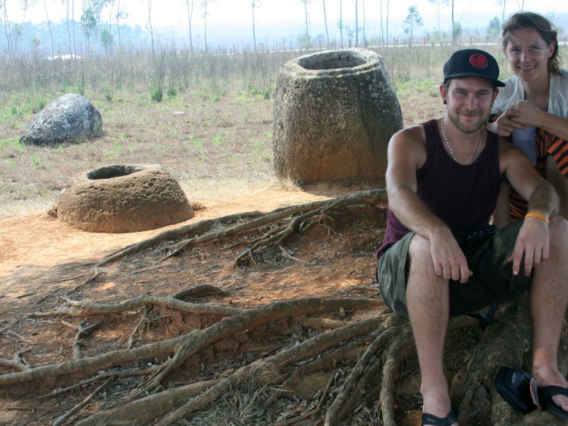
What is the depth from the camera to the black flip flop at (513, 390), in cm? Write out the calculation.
Edges: (499, 369), (538, 408)
True size across the line of sight ≈ 23.1 cm
Apparent size = √((538 - 499)² + (408 - 369)²) = 55 px
Focal length ≈ 610 px
Depth = focal length · true size / apparent size = 610 · 23.1 / 55 = 256.2 cm
